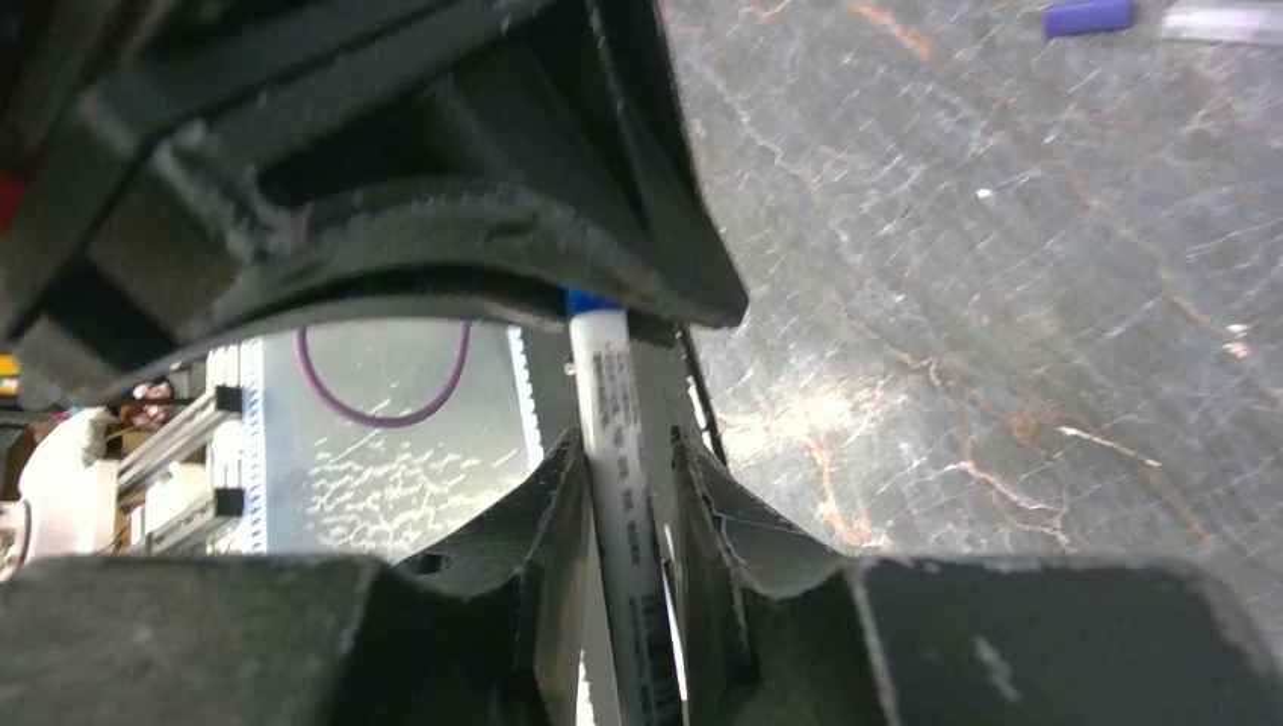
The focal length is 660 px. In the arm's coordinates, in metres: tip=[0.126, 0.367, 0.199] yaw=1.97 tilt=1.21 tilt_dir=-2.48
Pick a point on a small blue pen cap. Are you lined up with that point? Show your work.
Small blue pen cap: at (581, 301)
Spot straight below the gripper: (631, 438)
Gap right in the picture ≈ 0.009 m (as if seen from straight overhead; perspective puts the point's pixel left of the landing spot)
Gap up in the picture ≈ 0.022 m
Picture right, in the arm's axes = (cos(yaw), sin(yaw)) = (cos(1.97), sin(1.97)) = (-0.389, 0.921)
Picture up, in the arm's axes = (-sin(yaw), cos(yaw)) = (-0.921, -0.389)
Move = gap right × picture right + gap up × picture up = 0.009 × (-0.389, 0.921) + 0.022 × (-0.921, -0.389) = (-0.024, 0.000) m
New position = tip + move = (0.126, 0.367) + (-0.024, 0.000) = (0.102, 0.367) m
Distance to move = √((-0.024)² + 0.000²) = 0.024 m
Lined up (within 0.02 m)? 0.024 ≥ 0.02, so no
